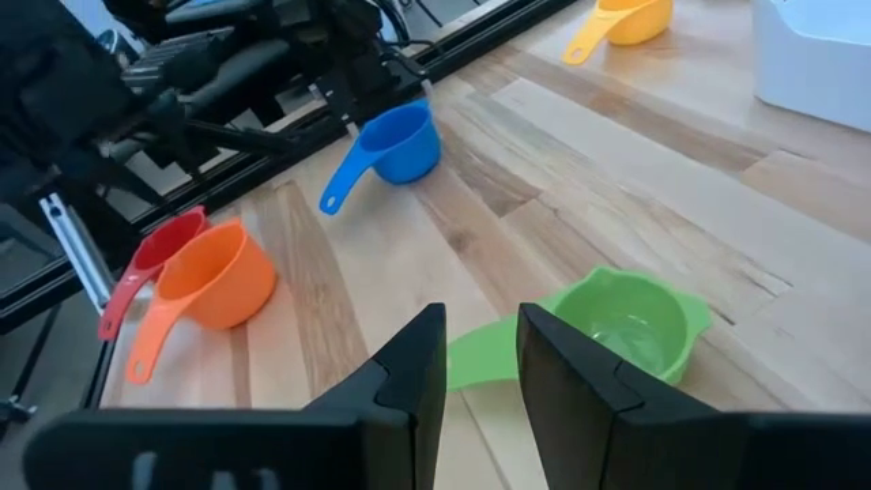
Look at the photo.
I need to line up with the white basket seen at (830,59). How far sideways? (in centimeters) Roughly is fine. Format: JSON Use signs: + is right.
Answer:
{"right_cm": 22}
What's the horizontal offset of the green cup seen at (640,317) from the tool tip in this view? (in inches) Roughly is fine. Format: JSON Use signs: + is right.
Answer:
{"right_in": 4}
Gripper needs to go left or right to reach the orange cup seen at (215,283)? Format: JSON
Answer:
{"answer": "left"}
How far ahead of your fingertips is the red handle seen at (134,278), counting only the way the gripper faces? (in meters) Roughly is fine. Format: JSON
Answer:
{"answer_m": 0.28}
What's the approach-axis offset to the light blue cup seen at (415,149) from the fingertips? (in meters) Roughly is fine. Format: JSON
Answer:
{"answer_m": 0.31}
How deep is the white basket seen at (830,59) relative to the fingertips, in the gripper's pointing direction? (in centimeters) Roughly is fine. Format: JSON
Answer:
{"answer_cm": 19}
